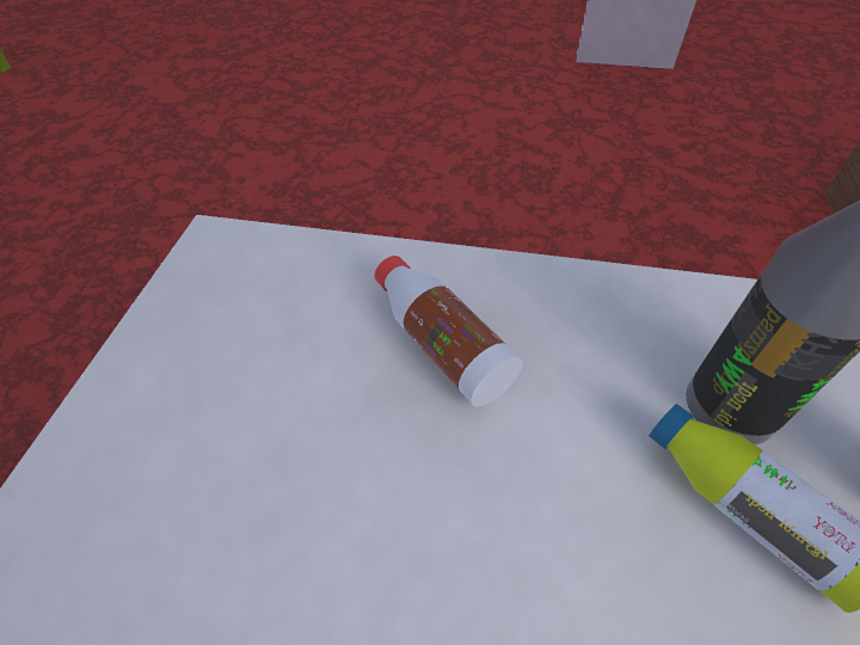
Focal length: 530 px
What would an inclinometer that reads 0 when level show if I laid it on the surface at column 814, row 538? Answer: 38 degrees
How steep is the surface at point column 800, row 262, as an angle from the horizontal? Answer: 64 degrees
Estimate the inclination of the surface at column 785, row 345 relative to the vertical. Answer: 0 degrees
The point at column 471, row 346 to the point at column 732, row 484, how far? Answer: 186 mm
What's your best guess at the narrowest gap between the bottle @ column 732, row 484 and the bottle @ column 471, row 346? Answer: 99 mm
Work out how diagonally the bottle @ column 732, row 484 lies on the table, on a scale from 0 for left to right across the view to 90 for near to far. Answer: 49 degrees
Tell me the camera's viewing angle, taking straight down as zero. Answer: 40 degrees
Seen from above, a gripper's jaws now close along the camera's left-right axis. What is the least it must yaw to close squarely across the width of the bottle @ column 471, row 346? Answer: 36 degrees
